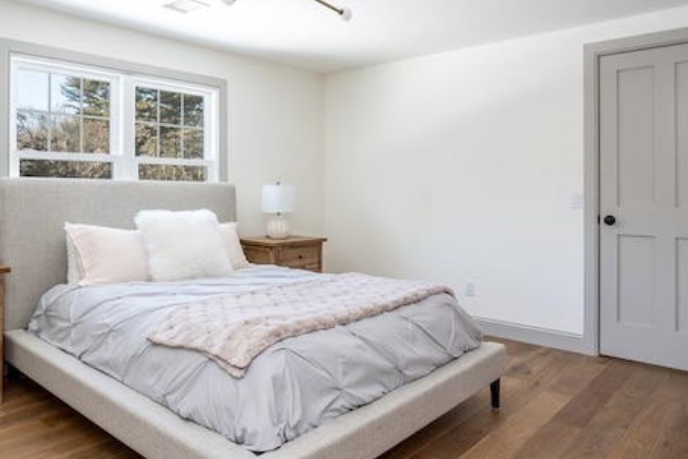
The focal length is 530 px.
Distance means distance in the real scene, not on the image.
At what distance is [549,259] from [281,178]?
2.44 m

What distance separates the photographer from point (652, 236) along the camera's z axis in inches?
149

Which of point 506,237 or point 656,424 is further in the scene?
point 506,237

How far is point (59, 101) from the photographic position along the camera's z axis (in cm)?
353

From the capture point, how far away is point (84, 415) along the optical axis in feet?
8.20

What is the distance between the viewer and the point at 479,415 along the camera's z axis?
293cm

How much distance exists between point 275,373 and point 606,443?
5.72 ft

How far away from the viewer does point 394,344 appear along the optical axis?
239cm

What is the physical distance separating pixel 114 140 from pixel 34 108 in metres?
0.59

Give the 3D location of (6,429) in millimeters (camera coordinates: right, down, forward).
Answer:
(-1662, 981, 2595)

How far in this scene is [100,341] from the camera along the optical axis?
8.29ft

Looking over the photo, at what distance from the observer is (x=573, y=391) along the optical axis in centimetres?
333

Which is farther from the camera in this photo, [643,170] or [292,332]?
[643,170]

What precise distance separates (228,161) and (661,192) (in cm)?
328

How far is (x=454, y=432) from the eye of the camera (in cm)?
272

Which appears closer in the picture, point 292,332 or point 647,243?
point 292,332

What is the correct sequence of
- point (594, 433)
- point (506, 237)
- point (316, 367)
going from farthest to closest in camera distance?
point (506, 237), point (594, 433), point (316, 367)

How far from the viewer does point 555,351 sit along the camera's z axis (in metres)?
4.12

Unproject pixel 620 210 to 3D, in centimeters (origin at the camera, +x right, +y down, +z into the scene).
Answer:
(194, -14, 390)

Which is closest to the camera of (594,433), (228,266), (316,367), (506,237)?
(316,367)

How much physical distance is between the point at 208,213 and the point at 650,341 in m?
3.17

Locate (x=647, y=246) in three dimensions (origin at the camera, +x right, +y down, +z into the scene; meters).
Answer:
(2.08, 0.11, 3.82)

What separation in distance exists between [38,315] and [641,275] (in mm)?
3941
